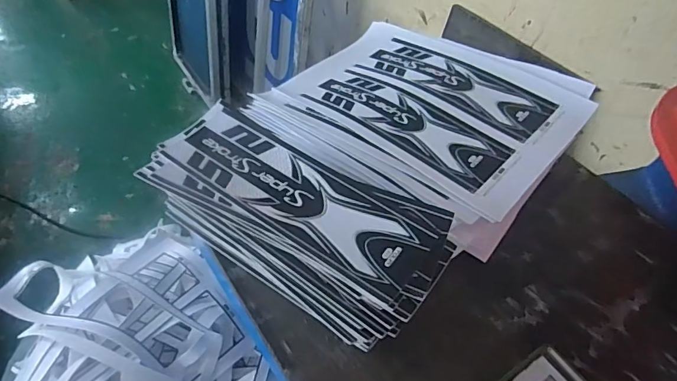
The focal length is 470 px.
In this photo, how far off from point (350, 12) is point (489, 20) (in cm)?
69.9

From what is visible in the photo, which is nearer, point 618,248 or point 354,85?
point 618,248

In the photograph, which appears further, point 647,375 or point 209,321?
point 209,321

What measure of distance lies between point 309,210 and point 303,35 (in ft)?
4.69

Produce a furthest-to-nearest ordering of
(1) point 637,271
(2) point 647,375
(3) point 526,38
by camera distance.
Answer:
(3) point 526,38, (1) point 637,271, (2) point 647,375

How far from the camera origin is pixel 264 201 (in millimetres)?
426

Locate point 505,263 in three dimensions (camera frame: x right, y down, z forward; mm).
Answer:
(180, 78, 499)

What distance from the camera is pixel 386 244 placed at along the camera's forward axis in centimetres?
39.8

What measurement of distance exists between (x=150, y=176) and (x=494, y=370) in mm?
362

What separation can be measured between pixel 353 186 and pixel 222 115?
0.563 feet

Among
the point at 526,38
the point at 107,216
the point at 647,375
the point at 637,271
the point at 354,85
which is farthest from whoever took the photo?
the point at 107,216

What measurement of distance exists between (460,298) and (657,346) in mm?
188

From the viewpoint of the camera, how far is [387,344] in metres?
0.45

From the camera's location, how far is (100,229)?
194.2 centimetres

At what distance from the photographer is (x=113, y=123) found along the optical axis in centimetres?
229.2

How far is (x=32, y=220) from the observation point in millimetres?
1896

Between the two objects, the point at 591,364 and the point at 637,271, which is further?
the point at 637,271

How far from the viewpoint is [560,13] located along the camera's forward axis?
106.9cm

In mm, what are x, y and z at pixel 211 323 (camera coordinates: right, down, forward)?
(-184, 193, 674)

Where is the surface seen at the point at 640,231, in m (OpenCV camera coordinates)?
(0.344, 0.046, 0.529)

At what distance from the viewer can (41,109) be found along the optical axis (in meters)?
2.47

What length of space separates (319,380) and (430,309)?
131 millimetres

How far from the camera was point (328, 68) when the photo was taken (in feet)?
2.24
